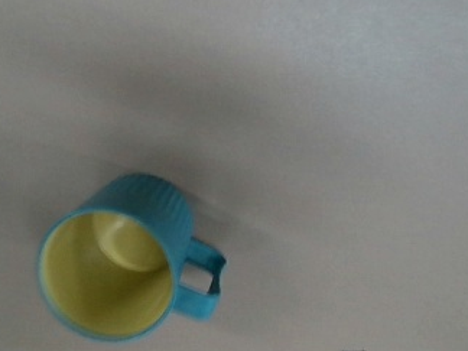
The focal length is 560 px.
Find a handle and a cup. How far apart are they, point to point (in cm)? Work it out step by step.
Handle: pixel (198, 305), depth ~ 37.1 cm
Cup: pixel (114, 257), depth ~ 41.3 cm
Difference in the image plane ~ 6.7 cm
Depth difference = 41.3 - 37.1 = 4.2 cm
Distance = sqrt(difference in the image plane**2 + depth difference**2) = sqrt(6.7**2 + 4.2**2) = 7.9 cm
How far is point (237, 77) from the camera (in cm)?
38.4
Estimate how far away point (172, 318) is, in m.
0.429
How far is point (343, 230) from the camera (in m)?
0.400
